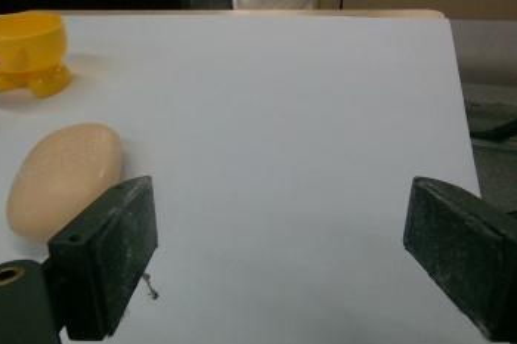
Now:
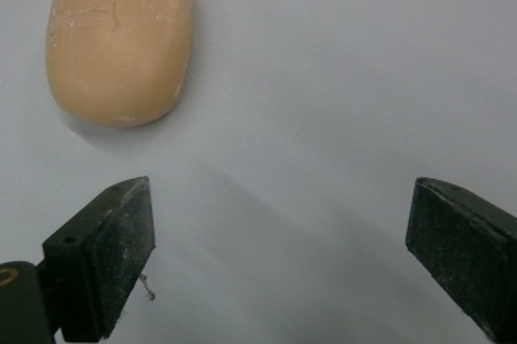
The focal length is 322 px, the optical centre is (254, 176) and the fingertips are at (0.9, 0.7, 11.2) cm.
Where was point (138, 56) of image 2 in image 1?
[76, 182]
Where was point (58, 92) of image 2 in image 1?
[13, 220]
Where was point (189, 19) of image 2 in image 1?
[118, 159]
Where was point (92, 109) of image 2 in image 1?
[39, 226]
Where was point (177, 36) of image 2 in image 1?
[108, 167]
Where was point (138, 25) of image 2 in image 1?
[78, 165]
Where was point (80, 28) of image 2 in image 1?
[36, 175]
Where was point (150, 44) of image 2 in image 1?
[86, 174]
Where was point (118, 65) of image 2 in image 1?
[61, 190]
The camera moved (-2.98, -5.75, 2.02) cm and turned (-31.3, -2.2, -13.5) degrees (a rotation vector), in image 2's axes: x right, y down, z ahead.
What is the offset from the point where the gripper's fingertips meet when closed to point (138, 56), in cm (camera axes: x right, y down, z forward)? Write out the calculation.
Same point in image 1: (76, 182)
Lens distortion: small
Corrected for the turn = (76, 182) rotated by (31.3, 2.2, 13.5) degrees = (86, -60)
Parallax in y = -60 − 56 = -116 px
Pixels from centre = -60 − 176 = -236 px
Depth = (focal length × move down − pixels from centre × move ahead) / parallax = (322 × (-5.75) − (-236) × 2.02) / (-116) = (-1851.5 − (-476.72)) / (-116) = -1374.78 / (-116) = 11.9 cm
Right of the camera = (x − centre x) × depth / focal length = (138 − 254) × 11.9 / 322 = -4.3 cm
Down from the camera = (y − centre y) × depth / focal length = (56 − 176) × 11.9 / 322 = -4.4 cm
From the fingertips = (right, down, depth) − fingertips = (-4.3, -4.4, 11.9) − (0.9, 0.7, 11.2) = (-5.2, -5.1, 0.7) cm
Would the fingertips close on that exact spot? no
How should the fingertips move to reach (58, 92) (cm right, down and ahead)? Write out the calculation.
Same point in image 1: (13, 220)
Lens distortion: small
Corrected for the turn = (13, 220) rotated by (31.3, 2.2, 13.5) degrees = (20, -27)
Parallax in y = -27 − 92 = -119 px
Pixels from centre = -27 − 176 = -203 px
Depth = (focal length × move down − pixels from centre × move ahead) / parallax = (322 × (-5.75) − (-203) × 2.02) / (-119) = (-1851.5 − (-410.06)) / (-119) = -1441.44 / (-119) = 12.1 cm
Right of the camera = (x − centre x) × depth / focal length = (58 − 254) × 12.1 / 322 = -7.4 cm
Down from the camera = (y − centre y) × depth / focal length = (92 − 176) × 12.1 / 322 = -3.2 cm
From the fingertips = (right, down, depth) − fingertips = (-7.4, -3.2, 12.1) − (0.9, 0.7, 11.2) = (-8.3, -3.9, 0.9) cm
Would the fingertips close on that exact spot? no
